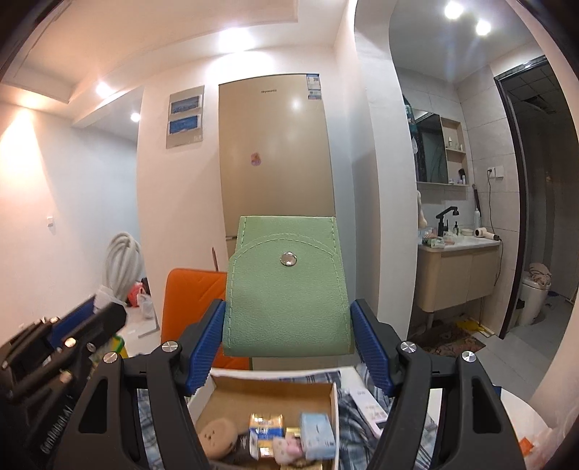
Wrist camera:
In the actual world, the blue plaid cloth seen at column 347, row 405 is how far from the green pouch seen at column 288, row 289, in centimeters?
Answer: 32.8 cm.
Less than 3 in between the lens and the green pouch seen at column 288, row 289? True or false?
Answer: False.
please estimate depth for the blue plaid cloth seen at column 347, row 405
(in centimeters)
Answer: 30.3 cm.
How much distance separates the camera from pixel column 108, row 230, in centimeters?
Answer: 235.6 cm.
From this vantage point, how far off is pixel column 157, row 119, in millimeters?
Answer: 1384 mm.
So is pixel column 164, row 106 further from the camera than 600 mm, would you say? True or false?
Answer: True.
